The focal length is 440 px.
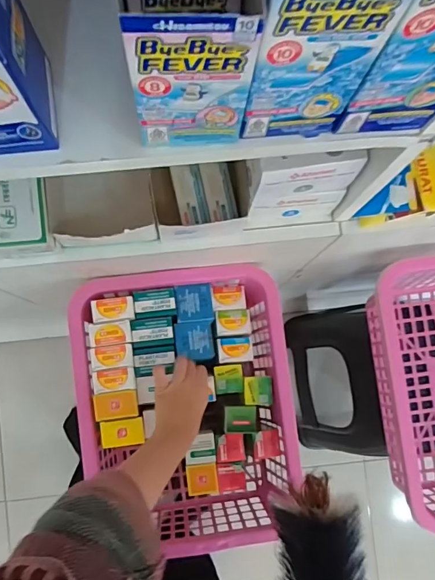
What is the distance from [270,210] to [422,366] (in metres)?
0.443

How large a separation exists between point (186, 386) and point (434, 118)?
407 millimetres

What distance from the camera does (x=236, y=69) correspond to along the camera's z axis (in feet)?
0.909

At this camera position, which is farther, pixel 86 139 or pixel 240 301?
pixel 240 301

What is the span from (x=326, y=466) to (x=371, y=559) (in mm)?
273

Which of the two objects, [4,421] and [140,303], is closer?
[140,303]

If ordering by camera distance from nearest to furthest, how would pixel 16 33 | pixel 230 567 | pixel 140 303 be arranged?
pixel 16 33, pixel 140 303, pixel 230 567

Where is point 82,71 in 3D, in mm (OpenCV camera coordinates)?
(-108, -171, 375)

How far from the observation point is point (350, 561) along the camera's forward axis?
430 millimetres

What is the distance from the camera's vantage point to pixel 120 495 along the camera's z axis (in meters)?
0.355

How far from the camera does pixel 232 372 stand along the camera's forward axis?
2.189 feet

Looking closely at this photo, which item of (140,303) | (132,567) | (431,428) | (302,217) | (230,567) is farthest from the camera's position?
(230,567)

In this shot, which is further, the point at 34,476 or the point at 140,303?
the point at 34,476

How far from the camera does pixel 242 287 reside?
714 mm

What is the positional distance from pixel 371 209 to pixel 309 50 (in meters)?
0.335

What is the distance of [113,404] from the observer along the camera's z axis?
0.614 metres

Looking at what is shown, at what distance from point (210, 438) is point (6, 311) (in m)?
0.702

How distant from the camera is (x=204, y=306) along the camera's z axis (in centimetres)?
67.2

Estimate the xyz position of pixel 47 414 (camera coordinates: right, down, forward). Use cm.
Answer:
(-49.4, 36.6, 123.0)

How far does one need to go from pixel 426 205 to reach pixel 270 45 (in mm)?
403

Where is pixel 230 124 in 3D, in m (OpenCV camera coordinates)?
(0.009, -0.116, 0.335)

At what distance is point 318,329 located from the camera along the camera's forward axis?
109.2 centimetres

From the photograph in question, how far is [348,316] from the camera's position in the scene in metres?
1.059
